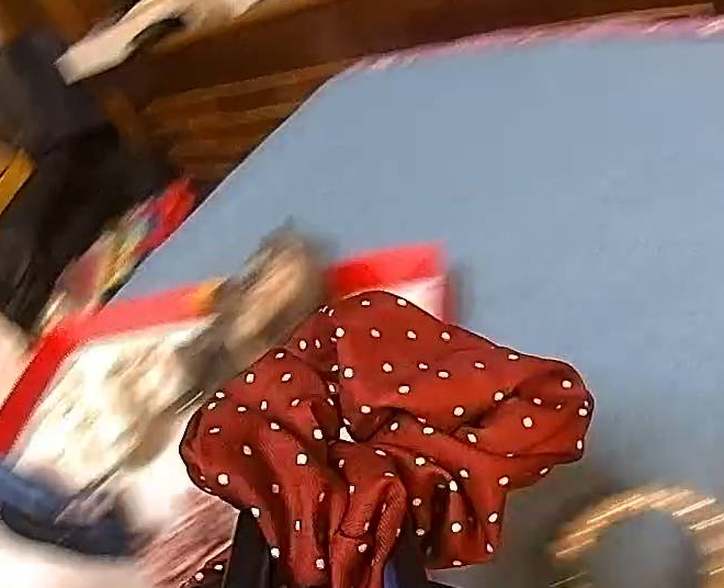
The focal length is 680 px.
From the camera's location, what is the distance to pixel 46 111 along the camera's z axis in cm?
123.6

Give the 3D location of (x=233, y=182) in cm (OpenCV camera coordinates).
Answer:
(-11.6, -10.2, 59.9)

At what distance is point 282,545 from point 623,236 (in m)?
0.30

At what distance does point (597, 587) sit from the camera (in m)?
0.20

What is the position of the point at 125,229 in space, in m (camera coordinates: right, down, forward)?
(-0.436, -0.124, 1.194)

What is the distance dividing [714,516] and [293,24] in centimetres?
87.6

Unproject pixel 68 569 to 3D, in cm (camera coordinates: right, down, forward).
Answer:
(-13.8, 12.9, 27.7)

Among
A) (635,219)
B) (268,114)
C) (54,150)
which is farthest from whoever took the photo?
(54,150)

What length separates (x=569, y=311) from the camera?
12.37 inches

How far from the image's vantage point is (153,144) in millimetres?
1318

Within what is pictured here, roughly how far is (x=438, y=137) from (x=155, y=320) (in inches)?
10.21

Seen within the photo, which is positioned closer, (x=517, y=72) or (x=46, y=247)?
(x=517, y=72)

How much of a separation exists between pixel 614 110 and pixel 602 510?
1.088 ft

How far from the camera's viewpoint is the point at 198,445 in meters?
0.11

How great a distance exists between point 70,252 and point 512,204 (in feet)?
3.04

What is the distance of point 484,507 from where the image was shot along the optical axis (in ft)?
0.37

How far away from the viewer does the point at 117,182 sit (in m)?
1.26

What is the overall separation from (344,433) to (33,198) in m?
1.15

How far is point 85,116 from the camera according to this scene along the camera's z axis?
128.3cm

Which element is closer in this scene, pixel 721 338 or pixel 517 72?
pixel 721 338

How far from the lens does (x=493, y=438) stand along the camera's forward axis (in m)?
0.12

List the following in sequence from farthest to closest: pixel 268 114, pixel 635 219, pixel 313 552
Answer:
pixel 268 114 → pixel 635 219 → pixel 313 552

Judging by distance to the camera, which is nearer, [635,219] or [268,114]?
[635,219]
